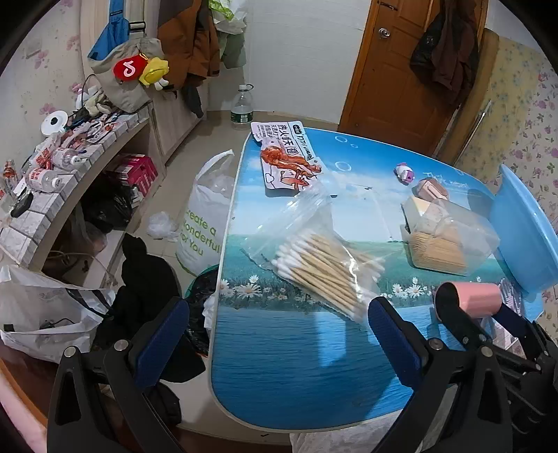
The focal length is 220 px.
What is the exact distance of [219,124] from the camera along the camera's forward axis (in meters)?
1.371

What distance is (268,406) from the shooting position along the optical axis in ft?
0.311

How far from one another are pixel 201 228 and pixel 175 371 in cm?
43.1

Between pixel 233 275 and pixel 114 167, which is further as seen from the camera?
pixel 114 167

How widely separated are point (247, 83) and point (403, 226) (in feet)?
4.877

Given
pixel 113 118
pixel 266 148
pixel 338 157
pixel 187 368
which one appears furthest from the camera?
pixel 113 118

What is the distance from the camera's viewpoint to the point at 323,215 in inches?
7.42

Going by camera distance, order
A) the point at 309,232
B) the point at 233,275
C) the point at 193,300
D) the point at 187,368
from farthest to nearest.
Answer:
1. the point at 187,368
2. the point at 193,300
3. the point at 309,232
4. the point at 233,275

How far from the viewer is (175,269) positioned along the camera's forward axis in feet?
2.317

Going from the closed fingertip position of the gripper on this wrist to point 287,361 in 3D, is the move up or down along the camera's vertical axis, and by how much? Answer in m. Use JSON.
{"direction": "down", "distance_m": 0.041}

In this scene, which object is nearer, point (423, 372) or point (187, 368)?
point (423, 372)

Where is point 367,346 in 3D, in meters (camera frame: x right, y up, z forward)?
(0.060, -0.074, 0.121)

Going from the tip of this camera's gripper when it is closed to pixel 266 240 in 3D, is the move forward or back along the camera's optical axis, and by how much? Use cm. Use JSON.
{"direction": "forward", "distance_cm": 3.4}

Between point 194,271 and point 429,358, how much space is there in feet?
2.163

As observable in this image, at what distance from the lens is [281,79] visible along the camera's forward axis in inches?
45.87

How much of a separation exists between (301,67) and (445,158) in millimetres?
1308

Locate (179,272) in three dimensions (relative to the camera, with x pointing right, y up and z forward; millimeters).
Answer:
(-354, -131, 701)

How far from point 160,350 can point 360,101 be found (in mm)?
1641

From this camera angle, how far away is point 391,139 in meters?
1.415

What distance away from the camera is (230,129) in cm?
133.8

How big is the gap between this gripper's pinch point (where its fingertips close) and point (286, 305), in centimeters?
1.3

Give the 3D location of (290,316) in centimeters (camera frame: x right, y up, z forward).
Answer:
(0.8, -5.2, 13.1)

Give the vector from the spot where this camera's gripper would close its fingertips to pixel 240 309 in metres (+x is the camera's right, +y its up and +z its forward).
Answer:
(-0.024, -0.012, 0.000)

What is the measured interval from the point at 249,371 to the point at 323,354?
0.047 m

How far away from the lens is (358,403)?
9.7 centimetres

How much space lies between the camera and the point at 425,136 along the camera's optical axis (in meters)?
1.308

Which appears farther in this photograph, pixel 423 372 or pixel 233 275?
pixel 233 275
